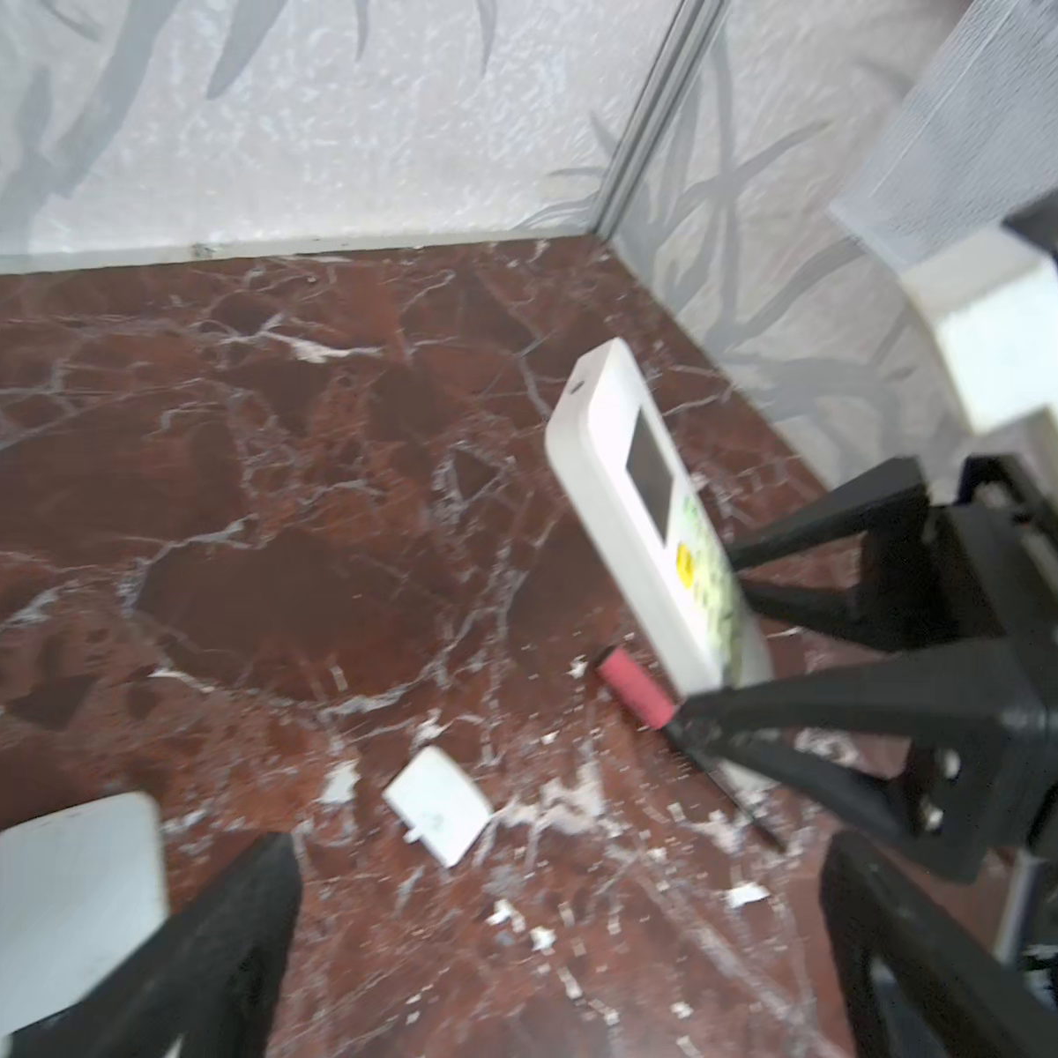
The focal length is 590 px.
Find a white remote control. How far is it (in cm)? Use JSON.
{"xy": [613, 457], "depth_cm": 13.5}
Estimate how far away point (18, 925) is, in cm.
21.7
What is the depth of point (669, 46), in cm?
64.8
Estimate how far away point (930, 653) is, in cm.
13.8
